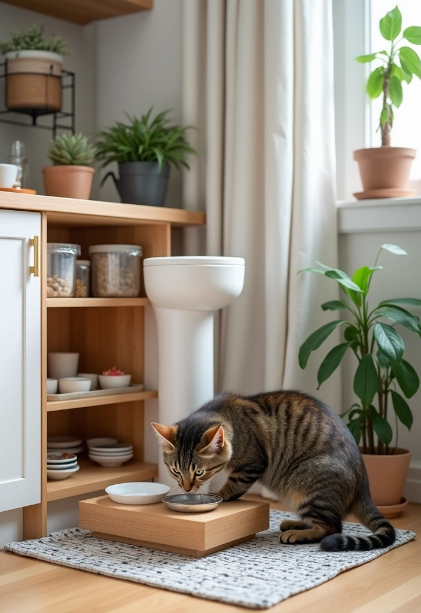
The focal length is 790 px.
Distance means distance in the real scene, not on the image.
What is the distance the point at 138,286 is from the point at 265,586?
1360 mm

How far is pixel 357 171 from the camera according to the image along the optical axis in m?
3.30

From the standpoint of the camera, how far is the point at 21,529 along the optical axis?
2.53 m

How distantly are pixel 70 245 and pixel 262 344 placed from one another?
2.92ft

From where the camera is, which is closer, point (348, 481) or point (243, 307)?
point (348, 481)

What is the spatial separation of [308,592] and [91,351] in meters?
1.58

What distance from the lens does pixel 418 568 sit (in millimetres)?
2168

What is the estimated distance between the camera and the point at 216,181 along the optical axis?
10.4 ft

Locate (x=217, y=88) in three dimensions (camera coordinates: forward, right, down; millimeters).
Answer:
(3166, 30, -869)

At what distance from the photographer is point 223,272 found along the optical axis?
2697 millimetres

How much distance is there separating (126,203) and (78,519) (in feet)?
4.01

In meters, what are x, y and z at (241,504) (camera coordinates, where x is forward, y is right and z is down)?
(2.39, 0.09, 0.60)

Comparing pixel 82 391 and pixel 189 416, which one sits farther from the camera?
pixel 82 391

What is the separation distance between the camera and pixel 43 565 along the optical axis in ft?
7.27

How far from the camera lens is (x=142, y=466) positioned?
9.84 feet

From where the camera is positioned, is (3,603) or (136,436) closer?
(3,603)

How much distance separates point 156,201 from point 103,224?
0.24 meters

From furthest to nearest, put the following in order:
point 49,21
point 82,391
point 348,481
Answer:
1. point 49,21
2. point 82,391
3. point 348,481

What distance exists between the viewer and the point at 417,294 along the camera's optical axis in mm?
2980

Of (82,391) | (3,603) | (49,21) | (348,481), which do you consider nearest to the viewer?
(3,603)

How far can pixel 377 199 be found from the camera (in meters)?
3.07

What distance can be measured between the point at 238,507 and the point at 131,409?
0.91 m

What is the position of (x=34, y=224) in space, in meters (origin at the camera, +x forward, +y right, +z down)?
(2.47, -0.55, -0.25)
